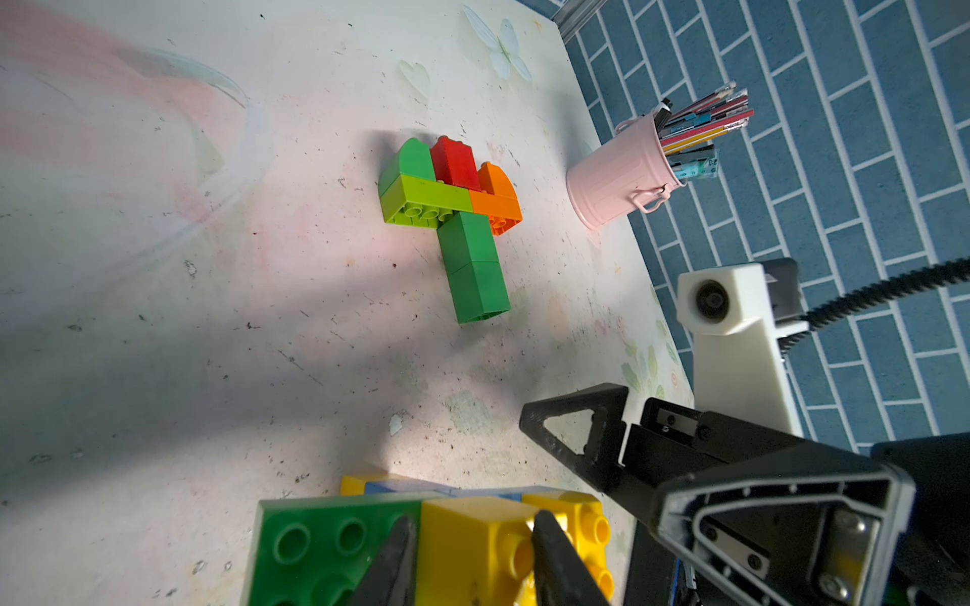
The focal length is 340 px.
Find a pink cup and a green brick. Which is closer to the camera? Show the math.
Pink cup: pixel (621, 180), depth ≈ 41.9 cm
Green brick: pixel (466, 238), depth ≈ 26.6 cm
Compare the depths: 26.6 < 41.9
Closer to the camera: green brick
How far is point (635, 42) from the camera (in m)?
0.58
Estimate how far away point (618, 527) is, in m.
0.36
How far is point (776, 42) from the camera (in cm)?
47.5
